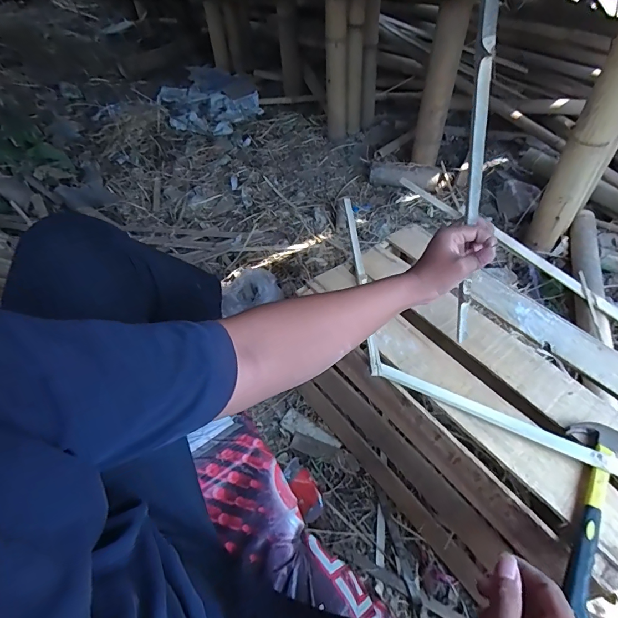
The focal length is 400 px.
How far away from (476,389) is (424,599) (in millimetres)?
406

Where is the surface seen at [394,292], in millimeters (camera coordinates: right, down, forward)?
(111, -24, 508)

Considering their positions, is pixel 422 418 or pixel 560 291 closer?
pixel 422 418

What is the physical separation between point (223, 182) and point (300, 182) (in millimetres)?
300

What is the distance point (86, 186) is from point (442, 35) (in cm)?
129.3

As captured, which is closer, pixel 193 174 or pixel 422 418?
pixel 422 418

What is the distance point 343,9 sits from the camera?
4.321ft

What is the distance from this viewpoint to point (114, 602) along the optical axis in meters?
0.31

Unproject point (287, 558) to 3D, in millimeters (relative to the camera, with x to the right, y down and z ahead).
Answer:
(-27, 339, 593)

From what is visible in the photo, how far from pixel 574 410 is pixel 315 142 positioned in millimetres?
1490

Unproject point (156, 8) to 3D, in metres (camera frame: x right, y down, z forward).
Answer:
(-0.900, -1.772, 2.180)

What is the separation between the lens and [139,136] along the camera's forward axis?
155.9 cm

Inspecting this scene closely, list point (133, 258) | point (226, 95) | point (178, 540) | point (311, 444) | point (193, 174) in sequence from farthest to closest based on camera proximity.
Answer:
point (226, 95) > point (193, 174) > point (311, 444) > point (133, 258) > point (178, 540)

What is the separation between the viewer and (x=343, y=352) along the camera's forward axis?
0.48 m

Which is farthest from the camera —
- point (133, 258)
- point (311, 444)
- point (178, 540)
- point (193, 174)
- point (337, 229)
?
point (193, 174)

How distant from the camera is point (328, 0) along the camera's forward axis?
129.1cm

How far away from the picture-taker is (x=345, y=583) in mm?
585

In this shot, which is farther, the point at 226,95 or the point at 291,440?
the point at 226,95

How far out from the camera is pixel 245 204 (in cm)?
143.1

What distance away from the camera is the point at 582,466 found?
1.828ft

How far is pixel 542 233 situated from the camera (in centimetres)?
118.6

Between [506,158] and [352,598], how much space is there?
1.63 m

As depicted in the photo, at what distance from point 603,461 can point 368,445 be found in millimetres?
455
